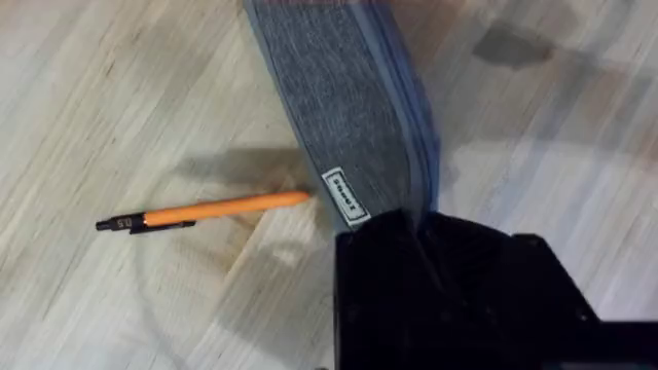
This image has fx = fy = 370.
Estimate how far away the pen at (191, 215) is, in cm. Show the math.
Real span ≈ 14.6 cm
Endpoints: (97, 229), (307, 198)
Span in pixels = √((307 - 97)² + (229 - 198)²) = 212 px
Depth = focal length · real span / span in pixels = 370 · 14.6 / 212 = 25.5 cm
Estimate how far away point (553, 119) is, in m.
0.290
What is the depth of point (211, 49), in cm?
27.1
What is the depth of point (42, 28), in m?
0.262
